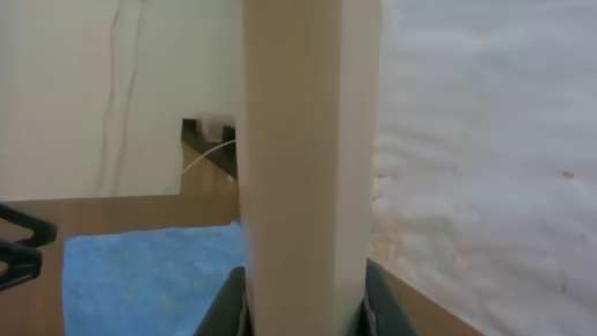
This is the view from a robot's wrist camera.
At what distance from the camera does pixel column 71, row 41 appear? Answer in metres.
That's 1.471 metres.

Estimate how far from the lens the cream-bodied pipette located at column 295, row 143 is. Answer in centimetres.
Looks like 6.1 centimetres.

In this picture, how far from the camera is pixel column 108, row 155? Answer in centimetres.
I'd estimate 166.1 centimetres.

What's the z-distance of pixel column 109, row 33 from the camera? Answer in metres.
1.540 metres or so.

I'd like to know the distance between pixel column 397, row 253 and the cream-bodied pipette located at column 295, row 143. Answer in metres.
Roughly 0.654 metres in a straight line.

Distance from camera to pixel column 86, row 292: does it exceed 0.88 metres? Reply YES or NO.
NO

